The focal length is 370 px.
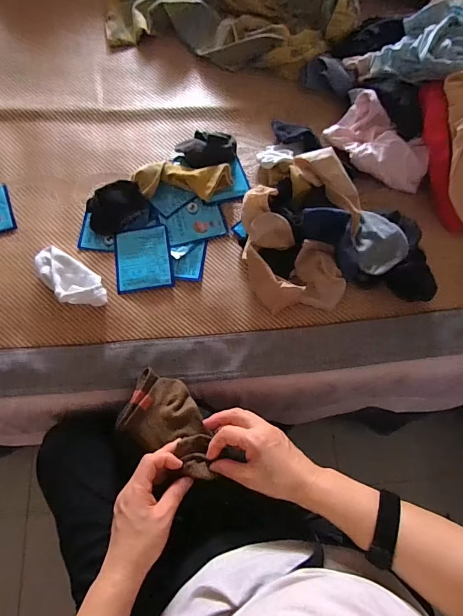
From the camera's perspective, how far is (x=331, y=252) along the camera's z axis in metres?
0.560

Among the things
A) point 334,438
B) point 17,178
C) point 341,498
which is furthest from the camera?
point 334,438

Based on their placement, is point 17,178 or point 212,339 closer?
point 212,339

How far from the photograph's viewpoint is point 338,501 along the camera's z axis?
1.250 feet

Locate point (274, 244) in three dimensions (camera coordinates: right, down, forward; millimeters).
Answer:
(66, -95, 568)

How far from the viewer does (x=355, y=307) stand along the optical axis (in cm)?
57.2

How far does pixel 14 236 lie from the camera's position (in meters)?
0.606

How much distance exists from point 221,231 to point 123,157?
0.760ft

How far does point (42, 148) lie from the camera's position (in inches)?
26.33

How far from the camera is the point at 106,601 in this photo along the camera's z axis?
351 mm

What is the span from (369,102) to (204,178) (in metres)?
0.311

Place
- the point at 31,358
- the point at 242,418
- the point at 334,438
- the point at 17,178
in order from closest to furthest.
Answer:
the point at 242,418
the point at 31,358
the point at 17,178
the point at 334,438

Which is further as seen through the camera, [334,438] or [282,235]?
[334,438]

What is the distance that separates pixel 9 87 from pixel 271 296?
0.627 meters

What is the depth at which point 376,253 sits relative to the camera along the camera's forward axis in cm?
56.6

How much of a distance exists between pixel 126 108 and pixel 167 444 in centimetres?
60.3

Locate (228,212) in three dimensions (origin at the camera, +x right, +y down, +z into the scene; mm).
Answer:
(-4, -160, 635)

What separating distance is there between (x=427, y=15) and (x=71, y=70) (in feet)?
2.074

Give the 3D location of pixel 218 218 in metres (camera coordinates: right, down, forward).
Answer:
(-0.020, -0.148, 0.628)

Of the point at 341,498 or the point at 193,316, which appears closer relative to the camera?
the point at 341,498

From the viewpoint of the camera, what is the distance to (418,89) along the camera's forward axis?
61.3 cm

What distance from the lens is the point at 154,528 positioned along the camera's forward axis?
1.293 ft

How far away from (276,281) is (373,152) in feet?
0.964
